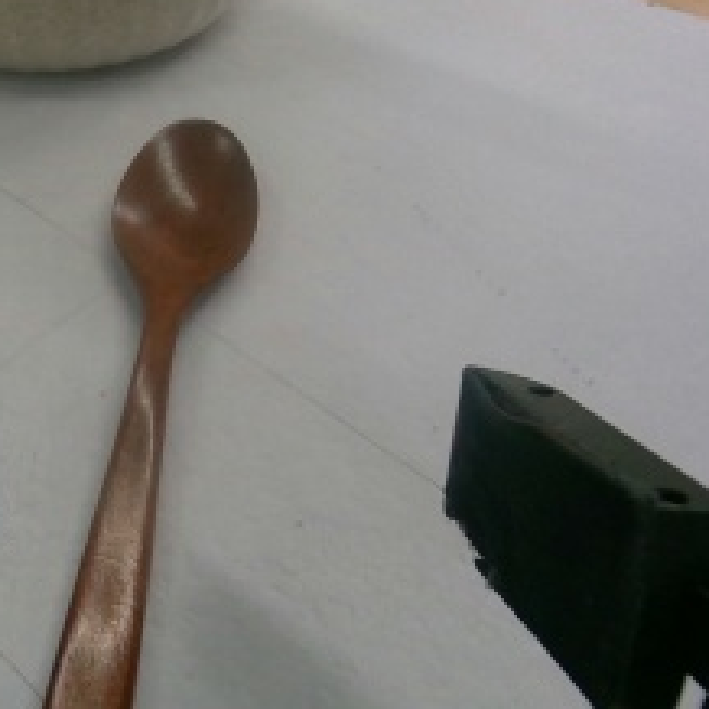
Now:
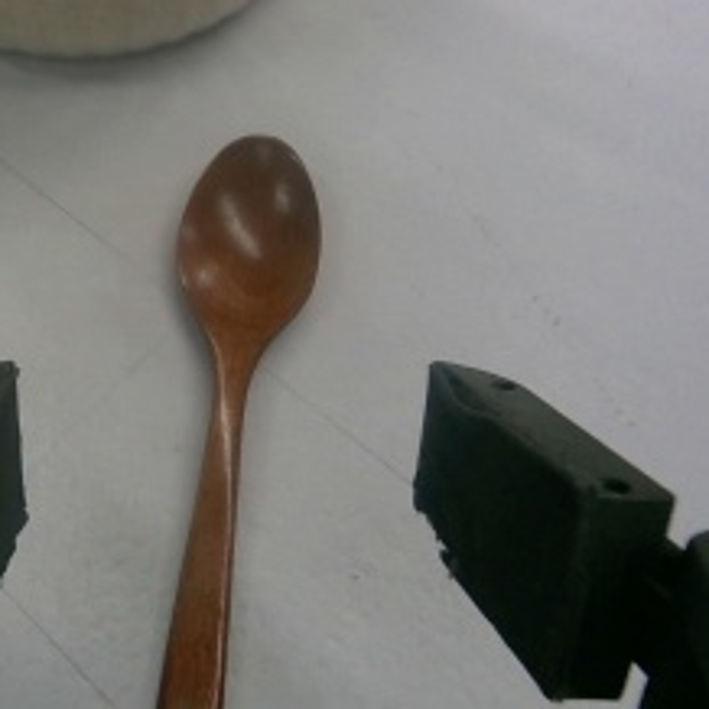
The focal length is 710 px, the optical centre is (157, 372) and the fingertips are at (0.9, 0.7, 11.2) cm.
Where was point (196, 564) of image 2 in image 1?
[113, 500]
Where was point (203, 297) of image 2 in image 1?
[135, 253]
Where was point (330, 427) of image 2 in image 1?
[269, 378]
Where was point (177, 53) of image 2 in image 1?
[126, 77]
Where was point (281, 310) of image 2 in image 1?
[215, 268]
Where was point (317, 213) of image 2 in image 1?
[255, 190]
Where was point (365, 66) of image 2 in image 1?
[303, 92]
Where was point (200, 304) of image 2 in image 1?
[132, 260]
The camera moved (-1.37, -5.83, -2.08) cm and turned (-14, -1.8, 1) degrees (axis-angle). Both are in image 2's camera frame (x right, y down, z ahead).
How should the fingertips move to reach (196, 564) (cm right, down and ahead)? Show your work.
Same point in image 1: (113, 500)
Lens distortion: small
Corrected for the turn = (113, 500) rotated by (14, 1.8, -1) degrees = (137, 326)
Disparity in y = 326 - 564 = -238 px
Pixels from centre = 326 - 372 = -46 px
Depth = (focal length × move down - pixels from centre × move ahead) / disparity = (710 × (-5.83) - (-46) × (-2.08)) / (-238) = (-4139.3 - 95.68) / (-238) = -4234.98 / (-238) = 17.8 cm
Right of the camera = (x - centre x) × depth / focal length = (196 - 157) × 17.8 / 710 = 1.0 cm
Down from the camera = (y - centre y) × depth / focal length = (564 - 372) × 17.8 / 710 = 4.8 cm
Offset = (right, down, depth) - fingertips = (1.0, 4.8, 17.8) - (0.9, 0.7, 11.2) = (0.1, 4.1, 6.6) cm
Would the fingertips close on that exact spot? no
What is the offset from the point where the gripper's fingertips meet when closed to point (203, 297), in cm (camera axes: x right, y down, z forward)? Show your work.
Same point in image 1: (135, 253)
Lens distortion: small
Corrected for the turn = (135, 253) rotated by (14, 1.8, -1) degrees = (153, 63)
Disparity in y = 63 - 297 = -234 px
Pixels from centre = 63 - 372 = -309 px
Depth = (focal length × move down - pixels from centre × move ahead) / disparity = (710 × (-5.83) - (-309) × (-2.08)) / (-234) = (-4139.3 - 642.72) / (-234) = -4782.02 / (-234) = 20.4 cm
Right of the camera = (x - centre x) × depth / focal length = (203 - 157) × 20.4 / 710 = 1.3 cm
Down from the camera = (y - centre y) × depth / focal length = (297 - 372) × 20.4 / 710 = -2.2 cm
Offset = (right, down, depth) - fingertips = (1.3, -2.2, 20.4) - (0.9, 0.7, 11.2) = (0.4, -2.9, 9.2) cm
Would the fingertips close on that exact spot? no
